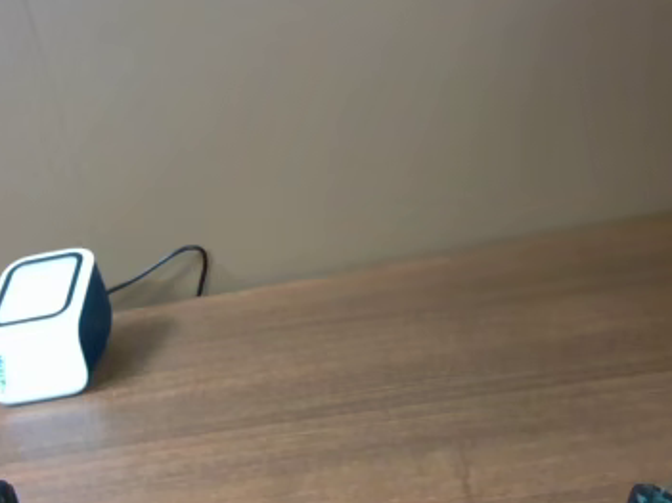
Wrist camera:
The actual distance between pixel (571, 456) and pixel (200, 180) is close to 41.2 centimeters.
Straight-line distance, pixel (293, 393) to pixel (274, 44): 30.7 centimeters.
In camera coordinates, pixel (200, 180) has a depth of 60.4 centimeters.
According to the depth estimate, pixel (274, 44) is 55.8 centimeters from the camera.
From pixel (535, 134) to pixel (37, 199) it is 48.6 centimeters.
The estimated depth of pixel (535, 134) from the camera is 60.0 centimeters.
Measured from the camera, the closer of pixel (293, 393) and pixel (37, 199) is pixel (293, 393).
